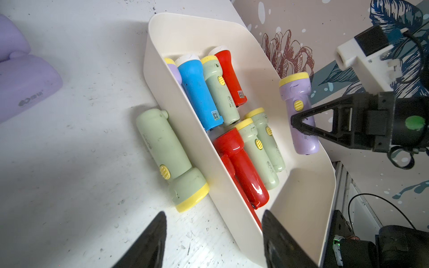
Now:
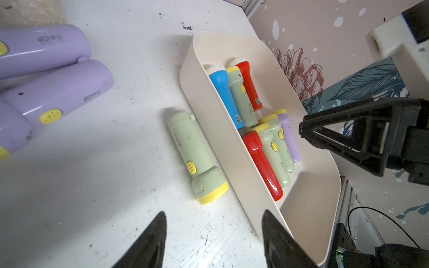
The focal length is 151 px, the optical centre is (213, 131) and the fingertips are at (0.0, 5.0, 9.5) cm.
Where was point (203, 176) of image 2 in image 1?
[179, 180]
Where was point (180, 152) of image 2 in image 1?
[152, 155]
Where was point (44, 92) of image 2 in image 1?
out of view
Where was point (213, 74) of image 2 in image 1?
[184, 64]
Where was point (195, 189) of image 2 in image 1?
[171, 195]
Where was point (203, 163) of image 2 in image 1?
[177, 166]
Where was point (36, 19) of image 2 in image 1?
out of view
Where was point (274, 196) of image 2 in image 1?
[259, 199]
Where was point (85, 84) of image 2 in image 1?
[19, 85]
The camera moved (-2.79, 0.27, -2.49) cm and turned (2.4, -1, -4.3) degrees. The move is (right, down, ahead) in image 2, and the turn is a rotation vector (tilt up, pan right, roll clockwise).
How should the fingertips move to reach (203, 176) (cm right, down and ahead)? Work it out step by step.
Same point in image 1: (179, 180)
Lens distortion: small
Without the rotation = (179, 180) rotated by (-2.4, 1, 4.3) degrees = (177, 184)
Disparity in x = 177 - 203 = -26 px
Pixels from centre = 177 - 213 = -36 px
Depth = (focal length * move right - pixels from centre * move ahead) / disparity = (151 * (-2.79) - (-36) * (-2.49)) / (-26) = (-421.29 - 89.64) / (-26) = -510.93 / (-26) = 19.7 cm
Right of the camera ≈ -1.3 cm
Down from the camera ≈ 5.5 cm
From the fingertips = (right, down, depth) - fingertips = (-1.3, 5.5, 19.7) - (0.0, 5.0, 9.5) = (-1.3, 0.5, 10.2) cm
Between the fingers? no
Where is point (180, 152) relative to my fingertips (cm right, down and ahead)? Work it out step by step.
Same point in image 1: (152, 155)
Lens distortion: small
Without the rotation = (152, 155) rotated by (-2.4, 1, 4.3) degrees = (153, 157)
Disparity in x = 153 - 180 = -27 px
Pixels from centre = 153 - 213 = -60 px
Depth = (focal length * move right - pixels from centre * move ahead) / disparity = (151 * (-2.79) - (-60) * (-2.49)) / (-27) = (-421.29 - 149.4) / (-27) = -570.69 / (-27) = 21.1 cm
Right of the camera = (x - centre x) * depth / focal length = (180 - 213) * 21.1 / 151 = -4.6 cm
Down from the camera = (y - centre y) * depth / focal length = (152 - 131) * 21.1 / 151 = 2.9 cm
From the fingertips = (right, down, depth) - fingertips = (-4.6, 2.9, 21.1) - (0.0, 5.0, 9.5) = (-4.6, -2.1, 11.6) cm
Between the fingers? no
